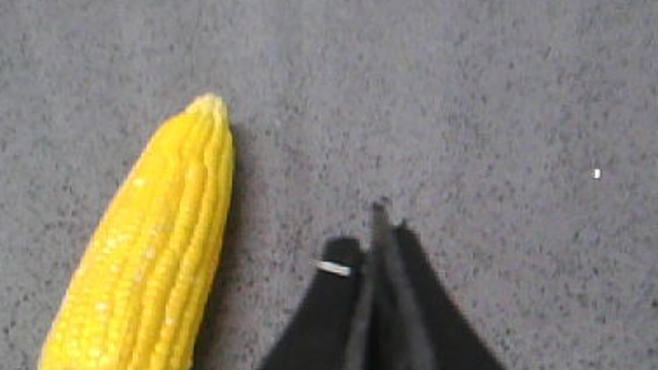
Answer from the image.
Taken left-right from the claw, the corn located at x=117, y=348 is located 8.5 cm to the left.
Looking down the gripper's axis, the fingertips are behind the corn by 14.0 cm.
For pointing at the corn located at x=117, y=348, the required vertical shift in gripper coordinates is down.
